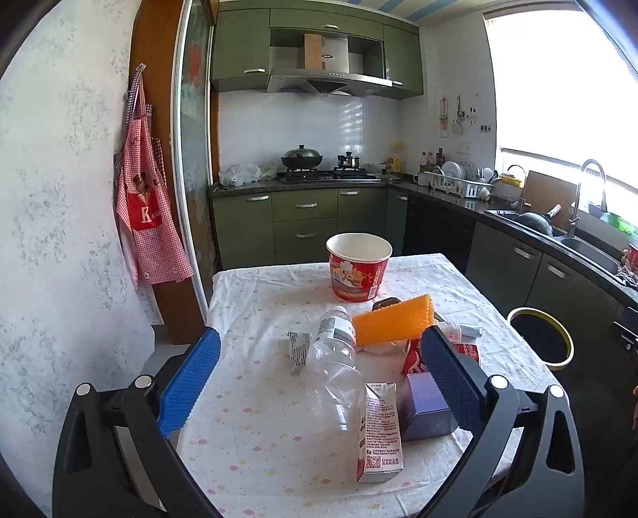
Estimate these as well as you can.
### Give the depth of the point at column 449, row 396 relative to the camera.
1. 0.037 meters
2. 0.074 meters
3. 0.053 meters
2

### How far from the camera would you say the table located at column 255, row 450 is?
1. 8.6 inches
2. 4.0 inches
1

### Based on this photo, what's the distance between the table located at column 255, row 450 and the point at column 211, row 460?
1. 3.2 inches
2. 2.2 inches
2

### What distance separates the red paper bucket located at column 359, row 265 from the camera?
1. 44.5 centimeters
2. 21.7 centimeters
1

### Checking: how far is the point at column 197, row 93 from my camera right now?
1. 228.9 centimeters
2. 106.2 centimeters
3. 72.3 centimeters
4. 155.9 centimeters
2

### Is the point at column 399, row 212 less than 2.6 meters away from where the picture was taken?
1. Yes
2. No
1

